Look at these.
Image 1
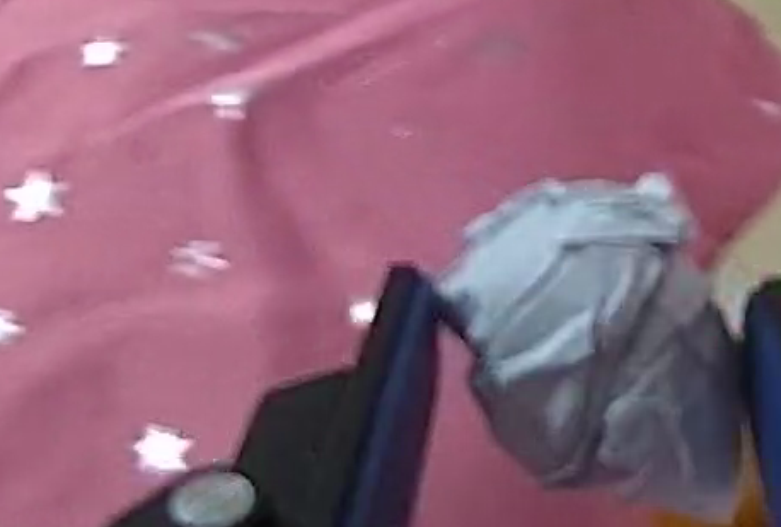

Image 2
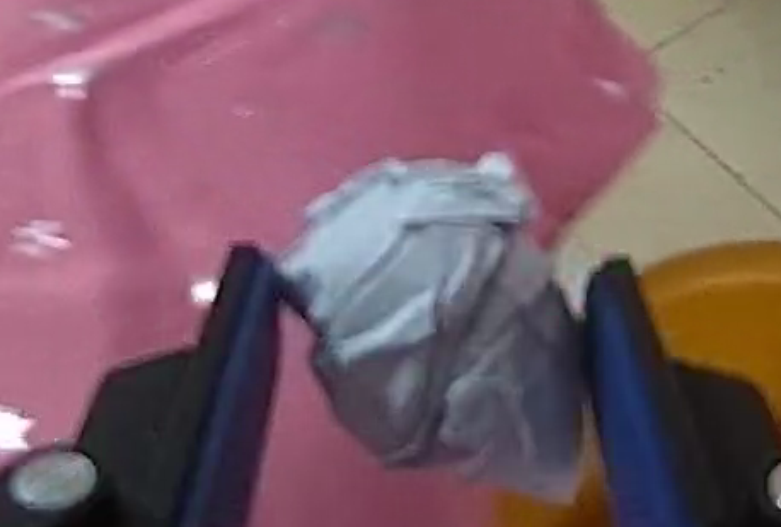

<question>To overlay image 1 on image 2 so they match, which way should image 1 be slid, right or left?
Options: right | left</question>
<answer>left</answer>
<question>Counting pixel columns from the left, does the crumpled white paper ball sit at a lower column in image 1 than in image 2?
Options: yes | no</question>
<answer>no</answer>
